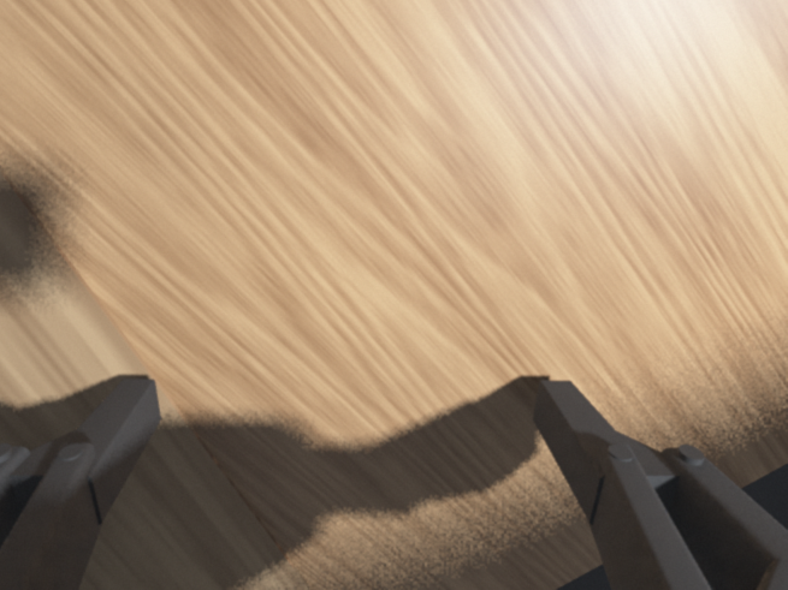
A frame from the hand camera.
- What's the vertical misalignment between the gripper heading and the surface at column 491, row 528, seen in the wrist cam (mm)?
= down by 55
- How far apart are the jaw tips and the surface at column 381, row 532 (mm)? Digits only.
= 58
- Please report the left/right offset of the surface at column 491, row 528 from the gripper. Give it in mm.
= right by 47
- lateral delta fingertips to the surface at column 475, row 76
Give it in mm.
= right by 29
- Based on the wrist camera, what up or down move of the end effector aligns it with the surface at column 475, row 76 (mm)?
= up by 84
